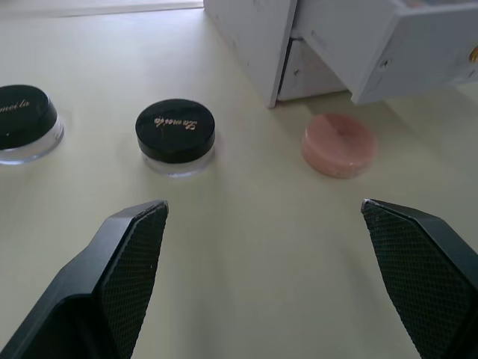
> How far does the camera sit from the compact @ column 30, row 125?
Roughly 18.3 cm.
> Grasp planning: width of the pink disc @ column 339, row 146?
roughly 5.0 cm
